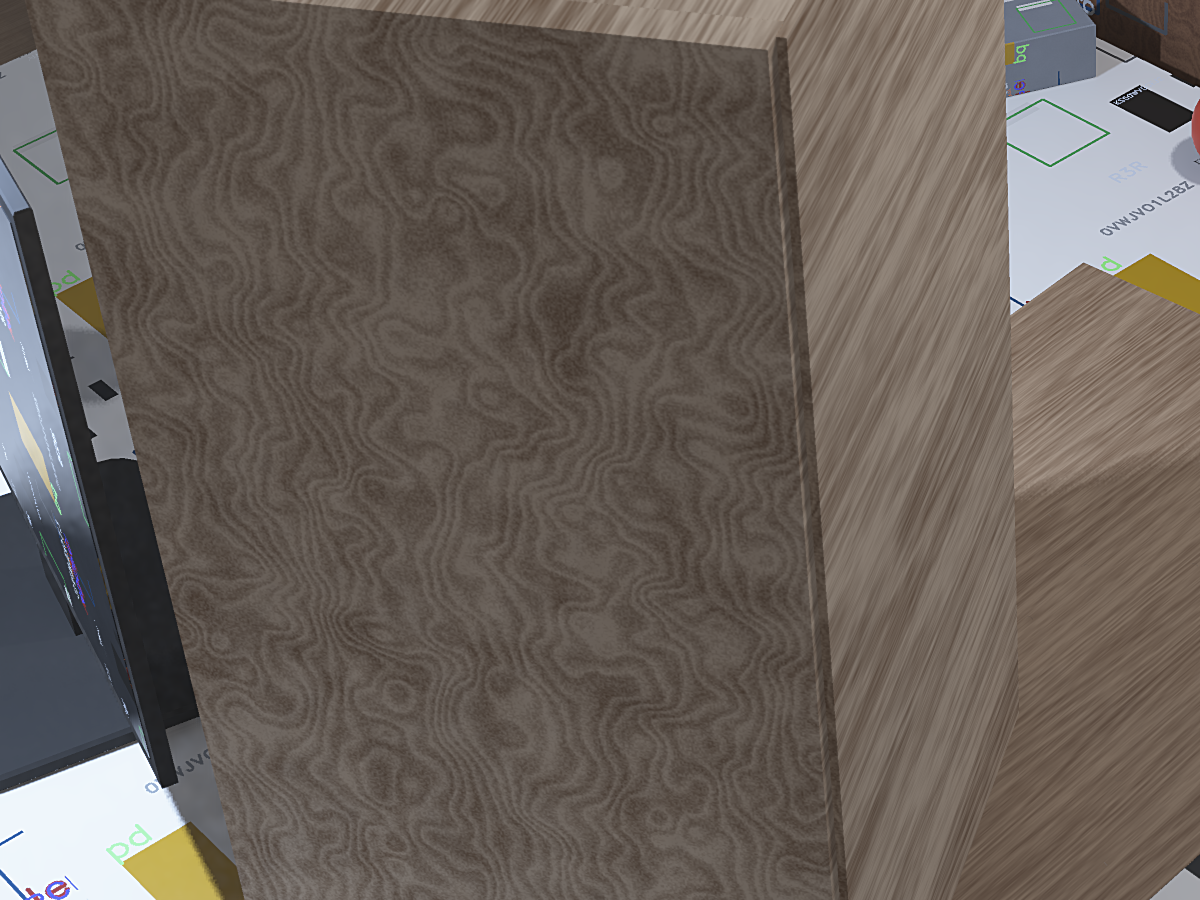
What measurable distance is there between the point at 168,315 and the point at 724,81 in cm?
25.7

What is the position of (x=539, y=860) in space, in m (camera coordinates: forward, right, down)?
(1.257, -0.024, 0.166)

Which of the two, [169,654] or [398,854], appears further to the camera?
[169,654]

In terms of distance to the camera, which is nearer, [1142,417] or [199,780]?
[199,780]

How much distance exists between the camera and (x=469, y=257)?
3.508 feet

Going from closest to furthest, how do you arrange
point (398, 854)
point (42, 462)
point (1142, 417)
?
point (398, 854), point (42, 462), point (1142, 417)

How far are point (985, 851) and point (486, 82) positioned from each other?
1.836ft

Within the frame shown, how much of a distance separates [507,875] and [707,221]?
35.8 cm

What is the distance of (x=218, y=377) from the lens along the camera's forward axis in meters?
1.148

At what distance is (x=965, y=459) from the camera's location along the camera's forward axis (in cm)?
131.2

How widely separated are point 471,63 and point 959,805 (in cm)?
52.1

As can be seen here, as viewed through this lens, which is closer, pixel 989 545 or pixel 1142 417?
pixel 989 545

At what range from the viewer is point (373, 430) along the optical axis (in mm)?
1137

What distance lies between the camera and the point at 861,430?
1.138 meters

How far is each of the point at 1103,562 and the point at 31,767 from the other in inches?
21.62

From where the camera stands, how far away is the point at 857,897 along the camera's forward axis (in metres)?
1.235

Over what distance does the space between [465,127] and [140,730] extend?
0.447m

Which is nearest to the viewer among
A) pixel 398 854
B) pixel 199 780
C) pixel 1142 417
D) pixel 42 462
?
pixel 398 854

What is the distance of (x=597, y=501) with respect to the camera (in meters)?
1.121

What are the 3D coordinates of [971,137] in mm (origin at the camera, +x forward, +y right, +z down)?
(1240, 148, -125)

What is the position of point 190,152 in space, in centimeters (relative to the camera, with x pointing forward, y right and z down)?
(108.4, -14.3, -10.4)

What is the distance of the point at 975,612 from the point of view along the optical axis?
1.375 metres

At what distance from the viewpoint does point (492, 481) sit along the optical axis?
113.3 cm
